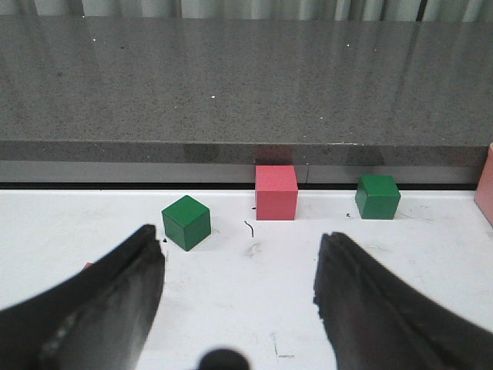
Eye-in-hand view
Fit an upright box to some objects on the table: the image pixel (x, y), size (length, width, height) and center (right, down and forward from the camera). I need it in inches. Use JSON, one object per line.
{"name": "green cube", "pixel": [186, 222], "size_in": [2.0, 2.0, 1.9], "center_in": [-3.3, 2.3, 21.0]}
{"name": "red block", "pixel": [276, 190], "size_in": [2.3, 2.1, 2.4], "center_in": [1.7, 0.6, 22.6]}

